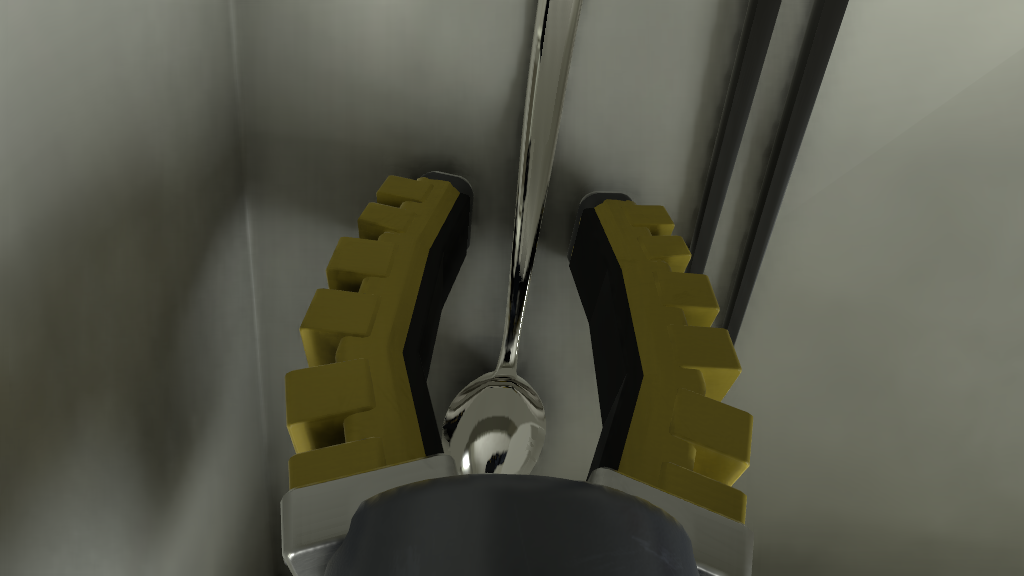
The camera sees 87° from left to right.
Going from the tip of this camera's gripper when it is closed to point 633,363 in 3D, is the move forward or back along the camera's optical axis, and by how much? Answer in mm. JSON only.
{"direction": "back", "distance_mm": 29}

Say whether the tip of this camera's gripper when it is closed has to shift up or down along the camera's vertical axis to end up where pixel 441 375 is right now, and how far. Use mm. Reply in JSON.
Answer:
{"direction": "down", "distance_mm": 31}

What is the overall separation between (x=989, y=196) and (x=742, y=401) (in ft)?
0.262

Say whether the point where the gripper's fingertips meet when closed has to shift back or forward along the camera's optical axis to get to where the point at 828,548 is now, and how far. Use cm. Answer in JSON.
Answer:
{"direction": "forward", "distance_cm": 6.0}

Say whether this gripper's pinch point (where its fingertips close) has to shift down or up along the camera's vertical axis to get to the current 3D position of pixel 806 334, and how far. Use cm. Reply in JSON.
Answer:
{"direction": "down", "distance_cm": 1.9}

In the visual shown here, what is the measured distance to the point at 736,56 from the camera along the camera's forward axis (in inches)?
4.79

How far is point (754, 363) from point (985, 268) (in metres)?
0.063

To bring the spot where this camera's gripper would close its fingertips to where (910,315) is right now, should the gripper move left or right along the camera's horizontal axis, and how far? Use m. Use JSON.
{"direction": "right", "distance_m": 0.107}

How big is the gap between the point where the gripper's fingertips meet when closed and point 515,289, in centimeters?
1.2

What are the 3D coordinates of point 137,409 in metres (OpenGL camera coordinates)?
(-0.068, -0.022, -0.099)

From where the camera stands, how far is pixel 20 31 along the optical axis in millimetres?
68

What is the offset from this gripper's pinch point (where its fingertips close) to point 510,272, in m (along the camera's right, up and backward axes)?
(-0.003, -0.002, -0.009)

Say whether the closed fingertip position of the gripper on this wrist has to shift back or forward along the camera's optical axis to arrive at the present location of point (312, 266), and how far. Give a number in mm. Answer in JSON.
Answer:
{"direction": "forward", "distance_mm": 19}

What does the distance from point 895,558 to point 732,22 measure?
183 millimetres

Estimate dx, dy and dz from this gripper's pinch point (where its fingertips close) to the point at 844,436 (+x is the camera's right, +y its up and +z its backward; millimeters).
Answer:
(98, -51, -42)

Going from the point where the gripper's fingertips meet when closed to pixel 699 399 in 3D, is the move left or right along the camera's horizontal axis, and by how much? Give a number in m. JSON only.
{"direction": "right", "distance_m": 0.028}

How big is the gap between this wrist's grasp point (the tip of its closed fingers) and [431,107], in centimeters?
4.2

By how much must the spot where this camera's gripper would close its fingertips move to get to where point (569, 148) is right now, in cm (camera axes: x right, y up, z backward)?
(1.2, 2.7, -0.8)

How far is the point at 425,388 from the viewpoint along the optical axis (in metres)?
0.085

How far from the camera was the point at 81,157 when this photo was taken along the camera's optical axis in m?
0.080
